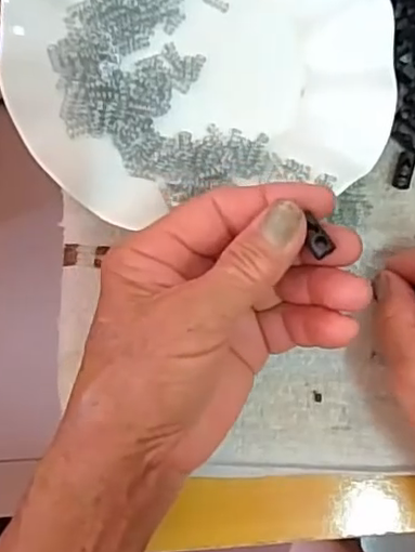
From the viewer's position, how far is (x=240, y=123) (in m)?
0.329

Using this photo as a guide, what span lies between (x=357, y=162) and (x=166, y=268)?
0.392 feet

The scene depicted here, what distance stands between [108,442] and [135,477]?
0.064 feet

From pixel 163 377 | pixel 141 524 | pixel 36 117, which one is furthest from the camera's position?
pixel 36 117

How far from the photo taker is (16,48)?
31.2 centimetres

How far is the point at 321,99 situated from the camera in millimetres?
330

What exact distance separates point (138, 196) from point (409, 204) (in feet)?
0.454

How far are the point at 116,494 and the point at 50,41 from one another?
21.0 cm

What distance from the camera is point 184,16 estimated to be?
0.336 m

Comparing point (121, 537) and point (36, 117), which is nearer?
point (121, 537)

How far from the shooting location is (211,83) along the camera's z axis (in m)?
0.333

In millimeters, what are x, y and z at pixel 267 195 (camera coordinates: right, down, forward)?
(24, -32, 256)

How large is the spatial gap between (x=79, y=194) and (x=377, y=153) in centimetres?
14.3

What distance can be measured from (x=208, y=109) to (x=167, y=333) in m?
0.144

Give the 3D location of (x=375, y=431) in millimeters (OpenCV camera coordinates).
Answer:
(83, 76, 314)

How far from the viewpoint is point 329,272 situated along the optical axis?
0.253 meters

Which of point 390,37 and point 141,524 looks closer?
point 141,524

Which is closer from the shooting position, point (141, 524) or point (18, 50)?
point (141, 524)

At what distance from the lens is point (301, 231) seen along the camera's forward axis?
0.243 m

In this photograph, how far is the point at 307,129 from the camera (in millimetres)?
327

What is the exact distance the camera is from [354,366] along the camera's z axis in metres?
0.317

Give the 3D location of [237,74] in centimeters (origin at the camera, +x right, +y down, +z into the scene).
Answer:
(1.6, -10.3, 33.6)

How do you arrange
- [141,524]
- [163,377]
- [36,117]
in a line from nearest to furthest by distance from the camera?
1. [163,377]
2. [141,524]
3. [36,117]
